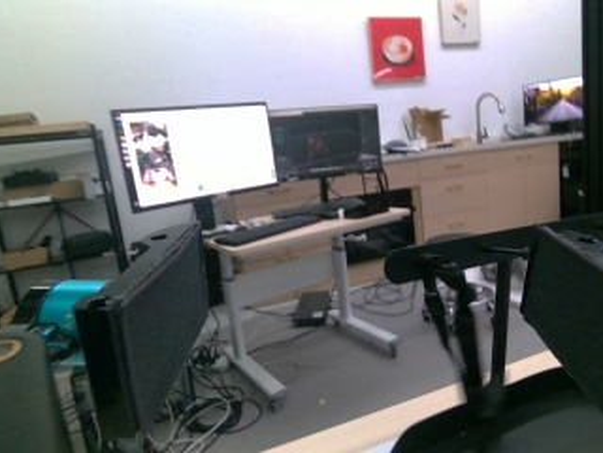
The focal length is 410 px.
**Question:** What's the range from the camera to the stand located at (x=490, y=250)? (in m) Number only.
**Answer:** 0.3

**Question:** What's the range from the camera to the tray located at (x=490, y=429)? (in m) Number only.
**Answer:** 0.4

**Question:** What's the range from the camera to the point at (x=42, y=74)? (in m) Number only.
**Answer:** 2.6

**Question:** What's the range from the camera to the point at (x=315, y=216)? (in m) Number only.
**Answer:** 1.7

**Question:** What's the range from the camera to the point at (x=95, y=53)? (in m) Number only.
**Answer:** 2.6

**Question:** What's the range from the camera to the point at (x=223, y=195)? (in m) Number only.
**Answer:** 1.7

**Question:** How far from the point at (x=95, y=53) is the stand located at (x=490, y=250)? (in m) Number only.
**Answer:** 2.9

